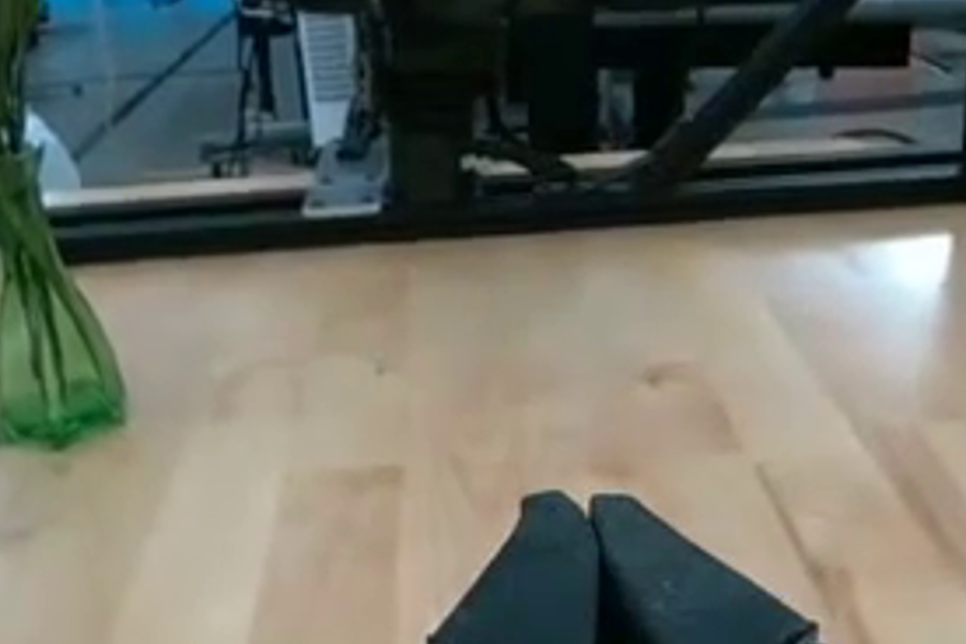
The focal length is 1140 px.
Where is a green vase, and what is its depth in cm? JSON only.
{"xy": [57, 400], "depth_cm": 50.3}
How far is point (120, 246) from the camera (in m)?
0.733
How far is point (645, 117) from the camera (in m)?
1.197
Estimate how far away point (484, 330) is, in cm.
59.7
